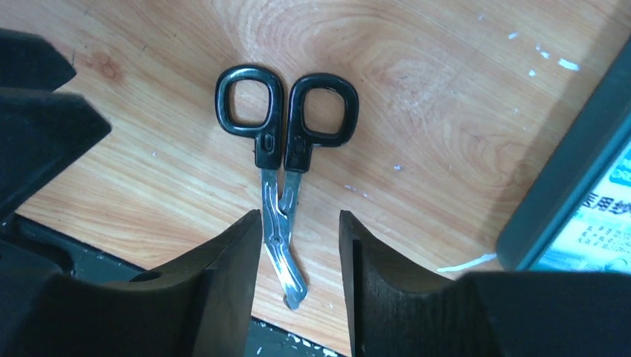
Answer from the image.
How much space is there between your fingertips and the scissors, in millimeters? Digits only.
37
